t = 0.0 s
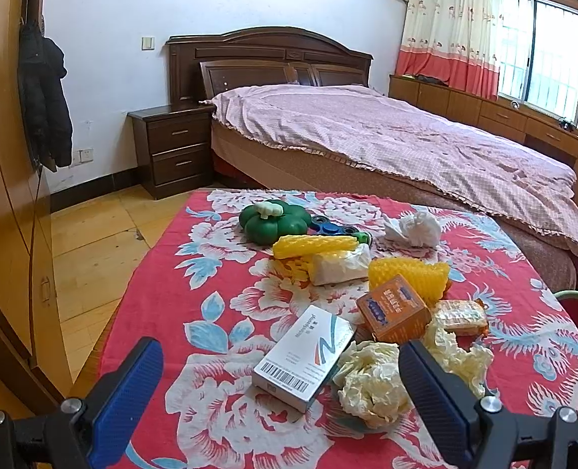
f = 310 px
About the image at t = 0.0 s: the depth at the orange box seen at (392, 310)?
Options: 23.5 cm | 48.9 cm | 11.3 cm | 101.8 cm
23.5 cm
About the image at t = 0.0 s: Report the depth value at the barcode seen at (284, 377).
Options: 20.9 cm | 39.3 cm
20.9 cm
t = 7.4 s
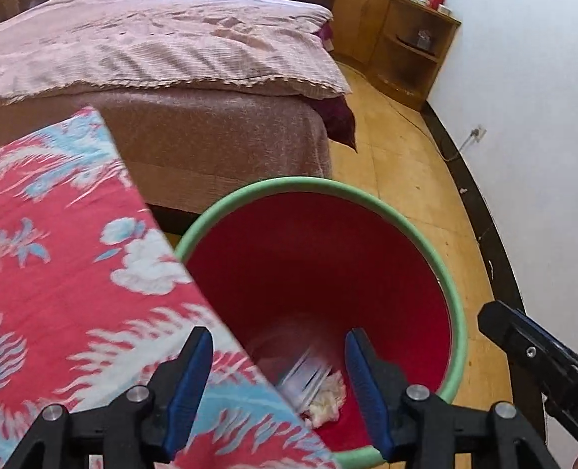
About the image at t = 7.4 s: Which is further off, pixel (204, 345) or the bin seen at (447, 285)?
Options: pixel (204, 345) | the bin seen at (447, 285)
the bin seen at (447, 285)
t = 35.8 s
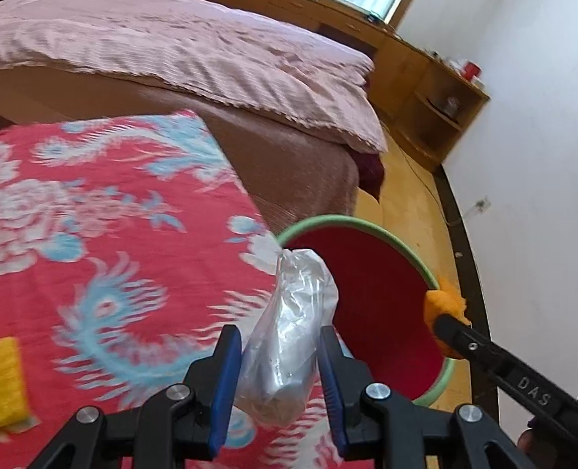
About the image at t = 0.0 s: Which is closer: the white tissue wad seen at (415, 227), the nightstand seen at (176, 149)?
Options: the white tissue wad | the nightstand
the white tissue wad
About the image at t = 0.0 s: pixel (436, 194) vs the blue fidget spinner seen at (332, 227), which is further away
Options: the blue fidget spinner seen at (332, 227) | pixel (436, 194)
pixel (436, 194)
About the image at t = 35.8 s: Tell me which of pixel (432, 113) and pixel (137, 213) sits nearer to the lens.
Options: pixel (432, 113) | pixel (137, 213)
pixel (137, 213)
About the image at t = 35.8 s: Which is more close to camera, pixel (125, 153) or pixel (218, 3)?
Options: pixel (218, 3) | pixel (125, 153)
pixel (125, 153)
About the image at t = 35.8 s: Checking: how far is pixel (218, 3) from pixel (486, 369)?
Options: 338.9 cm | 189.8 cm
338.9 cm
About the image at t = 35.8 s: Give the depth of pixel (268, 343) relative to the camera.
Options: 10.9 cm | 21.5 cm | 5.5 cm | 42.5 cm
10.9 cm
